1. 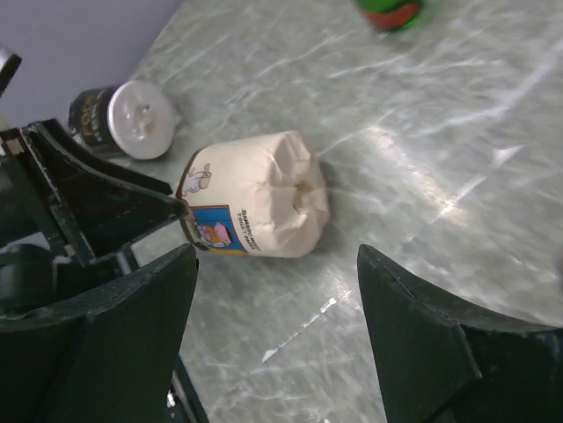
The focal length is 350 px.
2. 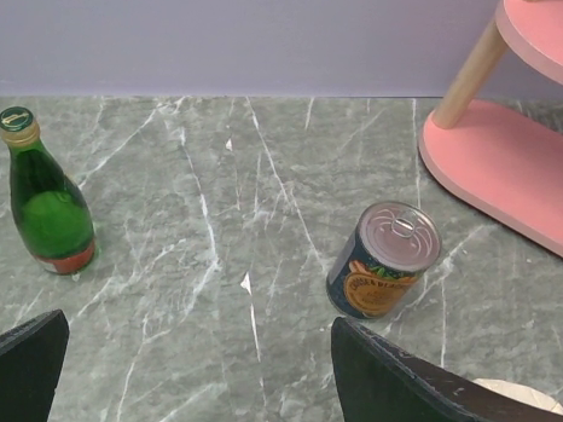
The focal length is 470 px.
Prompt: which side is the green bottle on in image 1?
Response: Right.

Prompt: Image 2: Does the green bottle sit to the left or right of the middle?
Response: Left.

